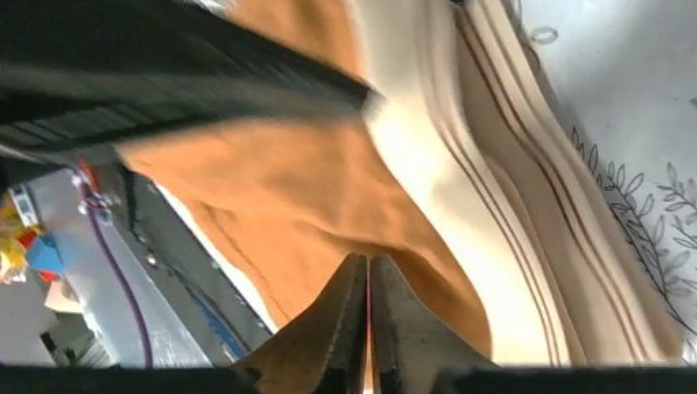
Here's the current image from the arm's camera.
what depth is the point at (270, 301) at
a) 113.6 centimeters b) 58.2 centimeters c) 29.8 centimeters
c) 29.8 centimeters

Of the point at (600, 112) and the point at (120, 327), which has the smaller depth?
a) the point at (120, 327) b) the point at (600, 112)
b) the point at (600, 112)

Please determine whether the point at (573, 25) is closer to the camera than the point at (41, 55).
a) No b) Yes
a) No

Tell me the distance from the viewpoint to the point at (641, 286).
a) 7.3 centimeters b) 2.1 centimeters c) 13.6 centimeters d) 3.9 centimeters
c) 13.6 centimeters

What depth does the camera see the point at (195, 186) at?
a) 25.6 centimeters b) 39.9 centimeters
a) 25.6 centimeters

